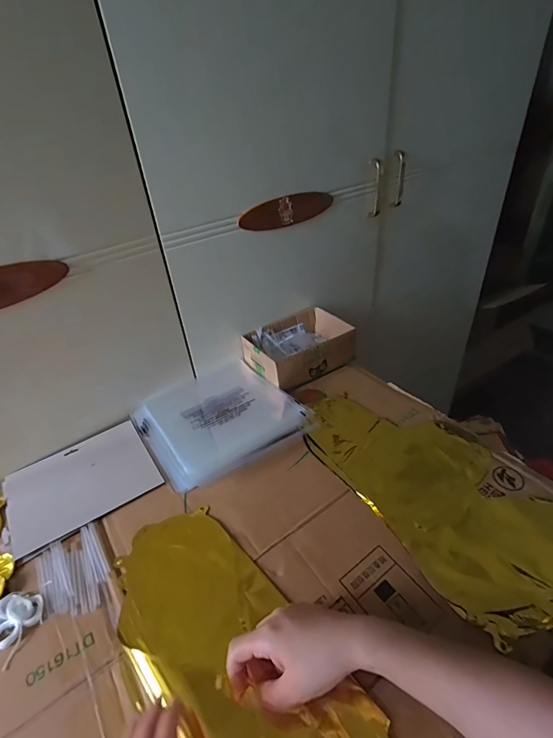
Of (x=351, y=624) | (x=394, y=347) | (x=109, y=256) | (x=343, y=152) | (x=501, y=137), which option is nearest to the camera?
(x=351, y=624)

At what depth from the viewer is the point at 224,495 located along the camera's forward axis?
526 mm

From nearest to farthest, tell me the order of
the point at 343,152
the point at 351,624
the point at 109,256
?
the point at 351,624, the point at 109,256, the point at 343,152

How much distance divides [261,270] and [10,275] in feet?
1.429

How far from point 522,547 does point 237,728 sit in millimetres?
361

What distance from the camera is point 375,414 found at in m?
0.641

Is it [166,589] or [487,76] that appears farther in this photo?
[487,76]

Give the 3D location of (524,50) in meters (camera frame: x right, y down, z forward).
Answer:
(0.571, -0.733, 0.879)

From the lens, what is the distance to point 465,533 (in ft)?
1.533

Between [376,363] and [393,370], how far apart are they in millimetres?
65

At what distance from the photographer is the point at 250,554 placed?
454 mm

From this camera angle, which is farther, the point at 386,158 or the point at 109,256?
the point at 386,158

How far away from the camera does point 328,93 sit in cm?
64.1

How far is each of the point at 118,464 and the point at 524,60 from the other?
1.215 meters

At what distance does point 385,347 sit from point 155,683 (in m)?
1.135

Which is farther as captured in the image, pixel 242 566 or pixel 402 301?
pixel 402 301

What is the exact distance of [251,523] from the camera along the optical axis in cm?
48.9

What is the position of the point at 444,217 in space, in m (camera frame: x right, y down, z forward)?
(0.515, -0.464, 1.166)

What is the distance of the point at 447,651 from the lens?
1.070 feet

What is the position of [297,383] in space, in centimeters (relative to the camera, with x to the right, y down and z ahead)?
(3.8, 2.7, 68.8)

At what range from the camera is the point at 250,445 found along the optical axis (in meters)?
0.594

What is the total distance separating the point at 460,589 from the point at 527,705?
0.382 feet

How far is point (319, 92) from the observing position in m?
0.642
